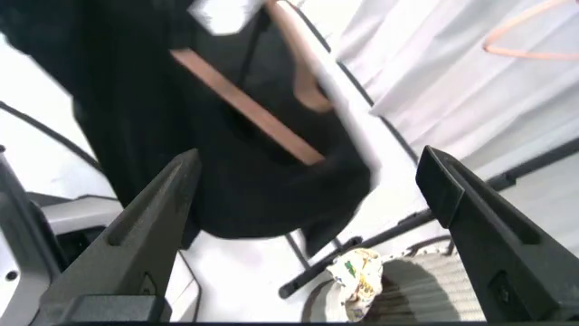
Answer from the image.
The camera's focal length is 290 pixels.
- What depth does the camera see the point at (522,143) at?
- 112.5 cm
- Is the separation between the point at (389,96) and the camera under 240 cm? (Y/N)
- Y
- If you measured straight from the point at (534,199) to the point at (55,268) with a ruler, what would you get?
- 154.2 cm
- Looking at this photo, what's the depth of the point at (500,78)?
- 115.0 cm
- Looking at this photo, what's the depth of the point at (240,292)?
- 94.9 cm
